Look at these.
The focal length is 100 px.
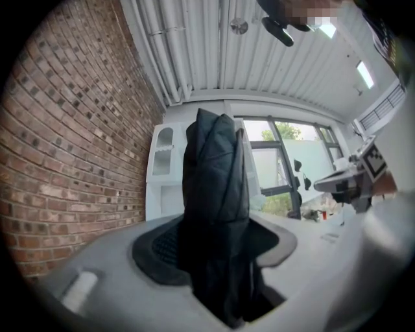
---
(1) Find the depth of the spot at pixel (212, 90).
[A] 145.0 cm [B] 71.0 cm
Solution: A
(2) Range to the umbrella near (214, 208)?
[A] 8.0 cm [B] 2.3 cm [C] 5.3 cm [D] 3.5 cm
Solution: A
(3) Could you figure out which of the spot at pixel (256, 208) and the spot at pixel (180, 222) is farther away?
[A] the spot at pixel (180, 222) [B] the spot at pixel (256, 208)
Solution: B
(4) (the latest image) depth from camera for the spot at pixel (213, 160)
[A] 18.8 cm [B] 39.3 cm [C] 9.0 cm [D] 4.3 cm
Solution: C
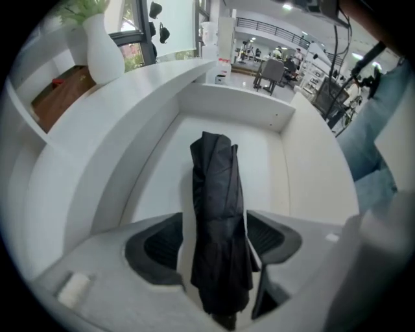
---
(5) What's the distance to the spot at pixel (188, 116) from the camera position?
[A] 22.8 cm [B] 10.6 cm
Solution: A
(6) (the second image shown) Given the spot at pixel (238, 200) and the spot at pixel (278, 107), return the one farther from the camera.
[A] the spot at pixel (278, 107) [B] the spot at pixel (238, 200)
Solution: A
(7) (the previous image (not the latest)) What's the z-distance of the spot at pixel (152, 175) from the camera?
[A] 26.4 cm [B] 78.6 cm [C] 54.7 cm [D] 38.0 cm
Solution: B
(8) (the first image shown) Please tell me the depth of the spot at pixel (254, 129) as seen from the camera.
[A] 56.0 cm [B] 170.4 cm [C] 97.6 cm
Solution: B
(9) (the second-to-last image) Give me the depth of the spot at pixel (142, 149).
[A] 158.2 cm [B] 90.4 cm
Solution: B
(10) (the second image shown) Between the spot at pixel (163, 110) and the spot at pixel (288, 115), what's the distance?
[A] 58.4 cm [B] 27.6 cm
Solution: B
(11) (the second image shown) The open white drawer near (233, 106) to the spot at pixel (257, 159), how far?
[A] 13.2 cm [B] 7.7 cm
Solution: A
